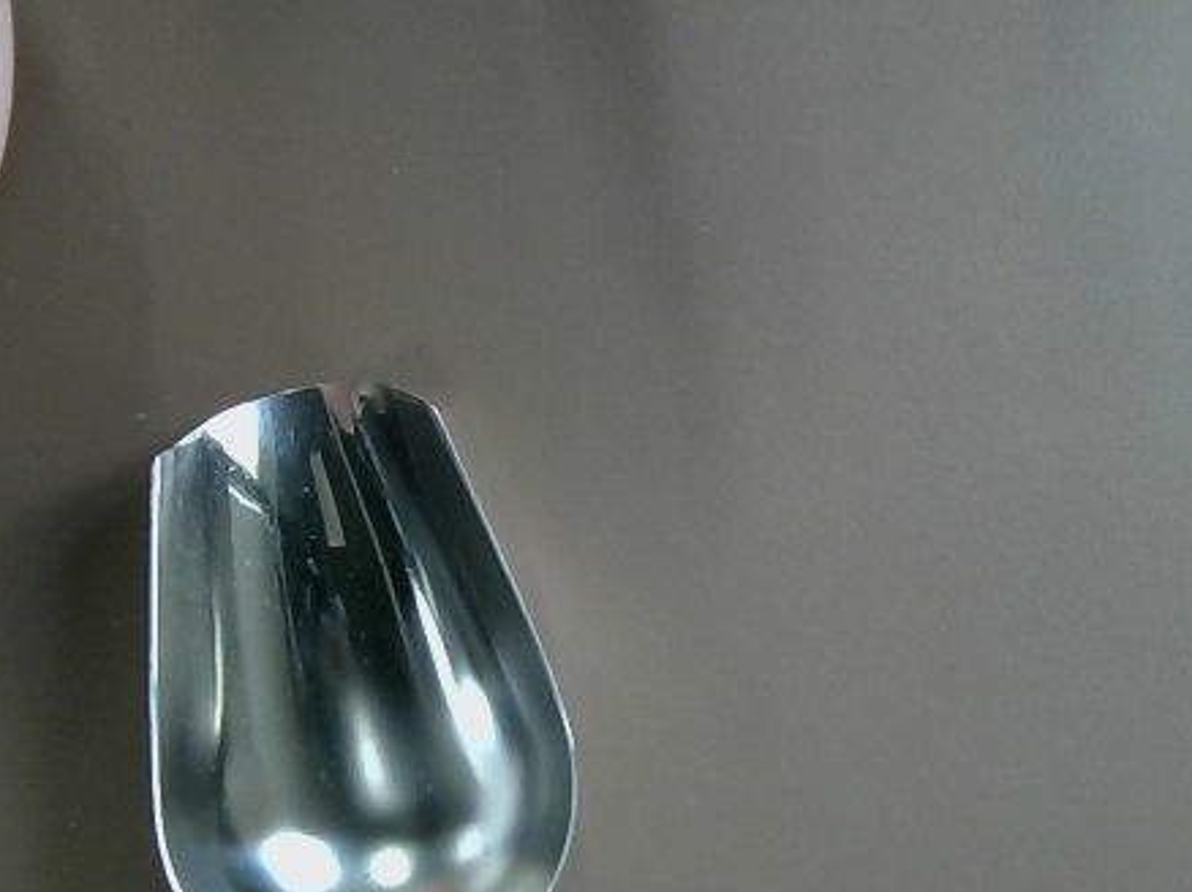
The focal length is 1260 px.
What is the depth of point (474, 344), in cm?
32.6
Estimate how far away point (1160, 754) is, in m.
0.345
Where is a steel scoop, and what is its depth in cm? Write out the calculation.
Position in the image: (366, 770)
Edge pixels: (156, 802), (572, 802)
Size in pixels = 572 - 156 = 416 px
Real size ≈ 9.8 cm
Distance from the camera = focal length · real size / size in pixels = 1260 · 9.8 / 416 = 29.7 cm
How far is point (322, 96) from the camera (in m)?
0.319
